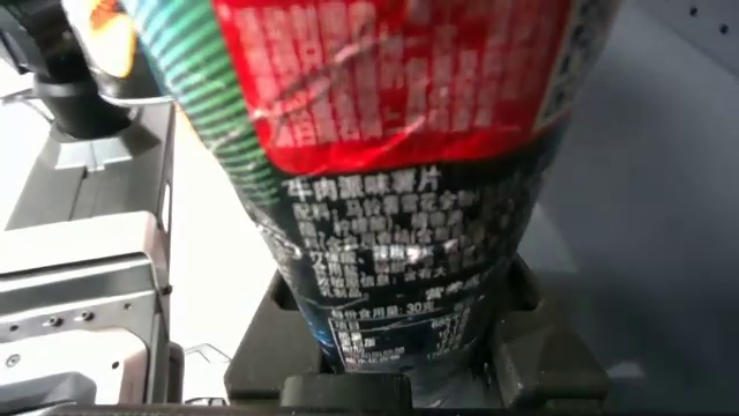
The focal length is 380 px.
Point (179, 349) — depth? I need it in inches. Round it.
14 inches or so.

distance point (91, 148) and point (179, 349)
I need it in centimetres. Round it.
Roughly 26 centimetres.

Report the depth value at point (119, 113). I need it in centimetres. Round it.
44 centimetres or so.

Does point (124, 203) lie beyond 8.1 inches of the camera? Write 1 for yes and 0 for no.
1

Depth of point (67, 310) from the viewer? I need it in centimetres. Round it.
Roughly 35 centimetres.

